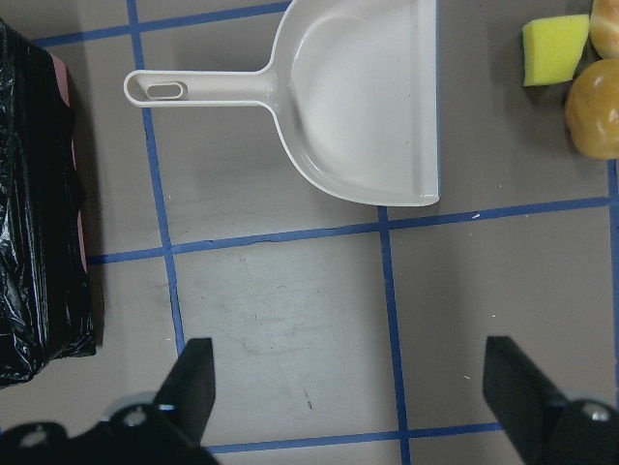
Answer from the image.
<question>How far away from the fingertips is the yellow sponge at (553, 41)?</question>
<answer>about 41.0 centimeters</answer>
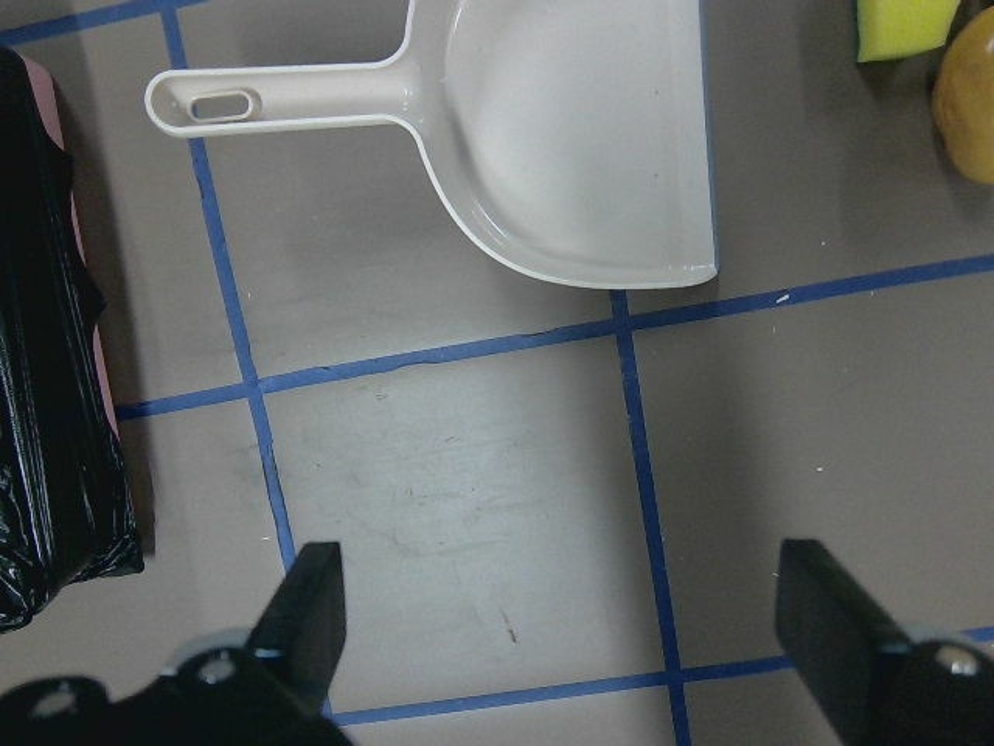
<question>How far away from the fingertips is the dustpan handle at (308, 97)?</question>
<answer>about 28.9 centimeters</answer>
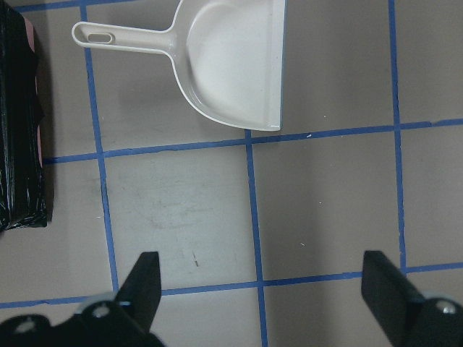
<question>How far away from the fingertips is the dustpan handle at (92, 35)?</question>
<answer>about 42.0 centimeters</answer>
